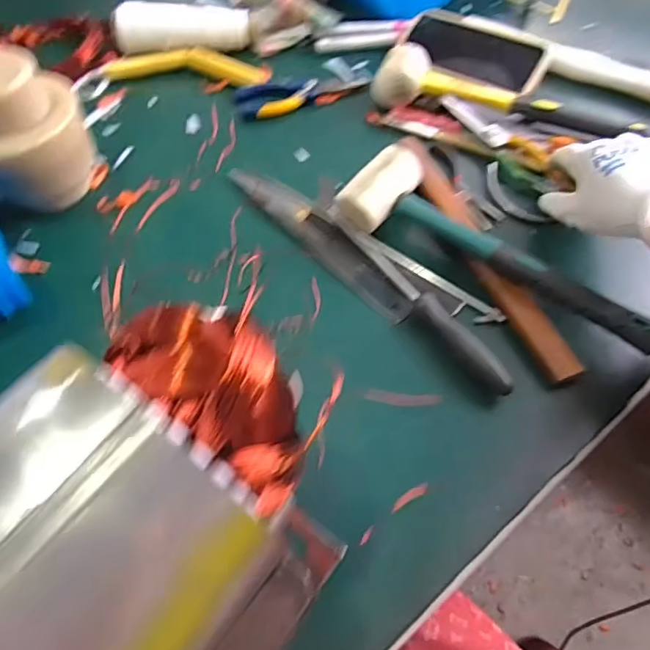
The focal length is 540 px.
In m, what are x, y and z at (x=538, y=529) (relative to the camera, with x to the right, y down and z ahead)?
(0.428, 0.410, 1.080)

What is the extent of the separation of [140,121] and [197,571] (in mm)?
539

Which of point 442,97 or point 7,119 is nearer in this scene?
point 7,119

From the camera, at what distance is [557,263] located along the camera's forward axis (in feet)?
1.648

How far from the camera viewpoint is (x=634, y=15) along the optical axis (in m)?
1.162

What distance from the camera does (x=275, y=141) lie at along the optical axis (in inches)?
23.06

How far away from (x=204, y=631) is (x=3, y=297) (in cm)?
35.1

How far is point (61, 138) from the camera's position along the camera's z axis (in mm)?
485

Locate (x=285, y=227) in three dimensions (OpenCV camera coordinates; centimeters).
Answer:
(-3.7, -9.2, 50.6)

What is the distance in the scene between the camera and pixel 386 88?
583mm

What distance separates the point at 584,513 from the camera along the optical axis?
109.5 centimetres

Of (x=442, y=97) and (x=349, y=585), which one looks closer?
(x=349, y=585)

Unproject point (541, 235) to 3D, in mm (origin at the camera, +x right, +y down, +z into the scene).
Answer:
(202, -83, 502)

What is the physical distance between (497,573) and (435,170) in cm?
85.2

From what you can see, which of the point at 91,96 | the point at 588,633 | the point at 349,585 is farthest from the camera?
the point at 588,633

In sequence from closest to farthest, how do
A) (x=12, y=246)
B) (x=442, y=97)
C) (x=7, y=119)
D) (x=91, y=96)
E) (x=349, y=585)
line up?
1. (x=349, y=585)
2. (x=7, y=119)
3. (x=12, y=246)
4. (x=442, y=97)
5. (x=91, y=96)

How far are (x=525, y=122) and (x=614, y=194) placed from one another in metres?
0.216

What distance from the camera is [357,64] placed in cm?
64.8

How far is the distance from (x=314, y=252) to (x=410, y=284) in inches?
3.67

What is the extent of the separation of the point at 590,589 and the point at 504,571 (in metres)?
0.166

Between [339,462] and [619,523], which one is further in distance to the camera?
[619,523]

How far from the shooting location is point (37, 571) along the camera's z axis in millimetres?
189

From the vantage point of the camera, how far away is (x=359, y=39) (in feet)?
2.210
